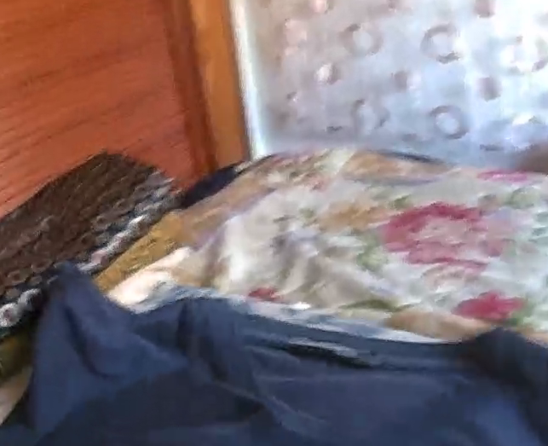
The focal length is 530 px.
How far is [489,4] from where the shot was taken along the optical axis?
1.68m

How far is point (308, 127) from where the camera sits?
2.30 m

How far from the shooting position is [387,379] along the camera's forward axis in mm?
271

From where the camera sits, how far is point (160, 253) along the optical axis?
1.424 feet

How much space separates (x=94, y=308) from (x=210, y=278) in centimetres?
62.1

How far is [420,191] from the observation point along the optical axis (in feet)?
3.98

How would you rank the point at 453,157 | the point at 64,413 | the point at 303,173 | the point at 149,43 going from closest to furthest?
1. the point at 64,413
2. the point at 149,43
3. the point at 303,173
4. the point at 453,157

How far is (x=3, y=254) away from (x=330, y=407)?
0.29 m

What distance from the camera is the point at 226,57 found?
2.25 meters

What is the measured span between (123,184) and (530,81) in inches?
68.03

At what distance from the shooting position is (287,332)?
1.079ft

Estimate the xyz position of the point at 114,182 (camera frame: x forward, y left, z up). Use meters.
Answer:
(0.417, 0.130, 0.037)

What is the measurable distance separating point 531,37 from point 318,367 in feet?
5.83

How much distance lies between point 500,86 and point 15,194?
1617mm

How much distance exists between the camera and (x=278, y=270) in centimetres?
97.0

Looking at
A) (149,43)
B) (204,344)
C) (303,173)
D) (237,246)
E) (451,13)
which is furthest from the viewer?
(451,13)

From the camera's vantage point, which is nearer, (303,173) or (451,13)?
(303,173)

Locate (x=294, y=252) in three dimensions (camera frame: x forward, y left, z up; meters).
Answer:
(1.022, -0.040, -0.058)

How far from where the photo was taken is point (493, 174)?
1.24 metres

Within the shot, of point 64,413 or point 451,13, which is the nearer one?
point 64,413

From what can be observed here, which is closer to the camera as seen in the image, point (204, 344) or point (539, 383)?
point (539, 383)

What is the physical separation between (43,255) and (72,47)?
809 millimetres

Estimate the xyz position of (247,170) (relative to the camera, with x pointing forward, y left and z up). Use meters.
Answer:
(1.453, 0.074, 0.147)
